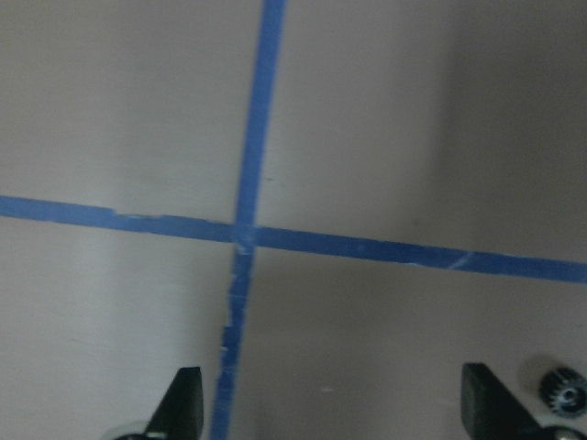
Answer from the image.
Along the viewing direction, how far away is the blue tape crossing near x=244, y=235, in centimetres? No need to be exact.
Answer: Approximately 21 centimetres.
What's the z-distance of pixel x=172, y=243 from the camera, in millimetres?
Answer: Looks like 211 millimetres.
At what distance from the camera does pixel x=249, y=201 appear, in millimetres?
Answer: 207 millimetres or so.
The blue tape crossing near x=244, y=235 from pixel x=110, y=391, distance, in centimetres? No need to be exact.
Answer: Around 11 centimetres, point to point.
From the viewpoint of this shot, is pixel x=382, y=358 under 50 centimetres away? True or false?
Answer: true
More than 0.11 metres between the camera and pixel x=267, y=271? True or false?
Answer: true
